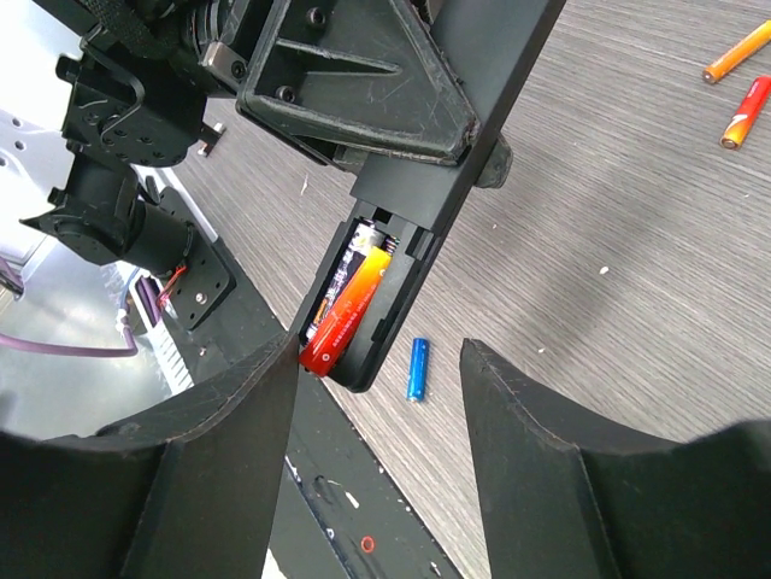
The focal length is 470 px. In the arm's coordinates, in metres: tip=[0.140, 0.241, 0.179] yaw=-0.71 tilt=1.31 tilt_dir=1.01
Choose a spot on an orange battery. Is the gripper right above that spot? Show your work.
Orange battery: at (333, 337)
Going straight down, the gripper lands at: (378, 346)
Offset right in the picture: about -0.007 m
Offset up in the picture: about 0.001 m
Picture right, in the arm's axes = (cos(yaw), sin(yaw)) = (cos(-0.71), sin(-0.71)) = (0.758, -0.652)
Picture up, in the arm's axes = (-sin(yaw), cos(yaw)) = (0.652, 0.758)
Move = offset right * picture right + offset up * picture up = -0.007 * (0.758, -0.652) + 0.001 * (0.652, 0.758) = (-0.005, 0.005) m
New position = tip + move = (0.140, 0.241) + (-0.005, 0.005) = (0.135, 0.246) m
Length of the move = sqrt((-0.005)^2 + 0.005^2) = 0.007 m
Lined up (within 0.02 m)? 0.007 < 0.02, so yes
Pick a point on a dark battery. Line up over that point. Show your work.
Dark battery: at (365, 238)
Going straight down, the gripper lands at: (378, 346)
Offset right in the picture: about 0.004 m
Offset up in the picture: about 0.031 m
Picture right, in the arm's axes = (cos(yaw), sin(yaw)) = (cos(-0.71), sin(-0.71)) = (0.758, -0.652)
Picture up, in the arm's axes = (-sin(yaw), cos(yaw)) = (0.652, 0.758)
Move = offset right * picture right + offset up * picture up = 0.004 * (0.758, -0.652) + 0.031 * (0.652, 0.758) = (0.023, 0.021) m
New position = tip + move = (0.140, 0.241) + (0.023, 0.021) = (0.163, 0.262) m
Length of the move = sqrt(0.023^2 + 0.021^2) = 0.031 m
Already lined up (within 0.02 m)? 0.031 >= 0.02, so no
